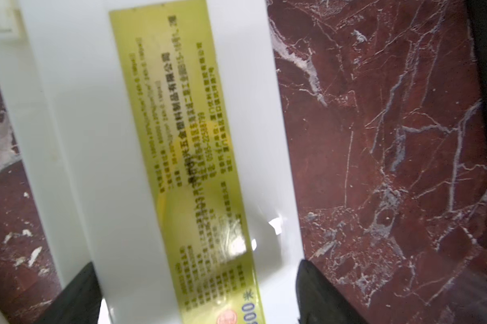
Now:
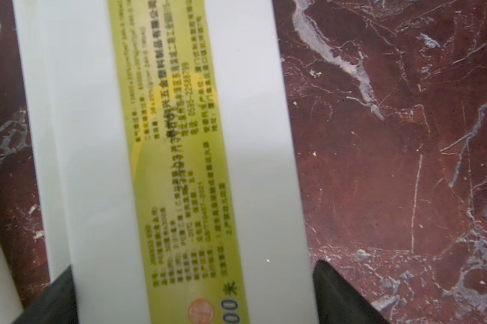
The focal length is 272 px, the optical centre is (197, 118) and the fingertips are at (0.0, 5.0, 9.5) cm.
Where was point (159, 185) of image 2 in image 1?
[184, 226]
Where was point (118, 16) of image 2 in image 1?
[132, 71]
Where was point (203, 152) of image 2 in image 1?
[221, 191]
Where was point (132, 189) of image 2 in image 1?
[160, 234]
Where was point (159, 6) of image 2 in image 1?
[172, 59]
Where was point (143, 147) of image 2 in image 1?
[167, 196]
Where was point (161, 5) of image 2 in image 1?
[175, 58]
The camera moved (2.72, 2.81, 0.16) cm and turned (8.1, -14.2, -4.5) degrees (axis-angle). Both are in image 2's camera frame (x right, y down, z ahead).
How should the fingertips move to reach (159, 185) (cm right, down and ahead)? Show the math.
Same point in image 1: (184, 226)
Lens distortion: small
With the camera's turn undone = (184, 226) rotated by (-8.1, 14.2, 4.5) degrees = (243, 277)
Parallax in y = 277 - 185 = 92 px
Pixels from centre = 277 - 118 = 159 px
Depth = (focal length * move down - pixels from centre * move ahead) / parallax = (272 * 2.81 - 159 * 0.16) / 92 = (764.32 - 25.44) / 92 = 738.88 / 92 = 8.0 cm
Right of the camera: about -1.1 cm
Down from the camera: about 1.8 cm
Offset = (right, down, depth) - fingertips = (-1.1, 1.8, 8.0) - (0.0, 5.0, 9.5) = (-1.1, -3.2, -1.5) cm
Between the fingers? no
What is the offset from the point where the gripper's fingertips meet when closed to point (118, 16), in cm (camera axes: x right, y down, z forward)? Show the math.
Same point in image 1: (132, 71)
Lens distortion: small
With the camera's turn undone = (132, 71) rotated by (-8.1, 14.2, 4.5) degrees = (203, 109)
Parallax in y = 109 - 16 = 93 px
Pixels from centre = 109 - 118 = -9 px
Depth = (focal length * move down - pixels from centre * move ahead) / parallax = (272 * 2.81 - (-9) * 0.16) / 93 = (764.32 - (-1.44)) / 93 = 765.76 / 93 = 8.2 cm
Right of the camera: about -2.4 cm
Down from the camera: about -2.9 cm
Offset = (right, down, depth) - fingertips = (-2.4, -2.9, 8.2) - (0.0, 5.0, 9.5) = (-2.4, -7.9, -1.3) cm
Between the fingers? no
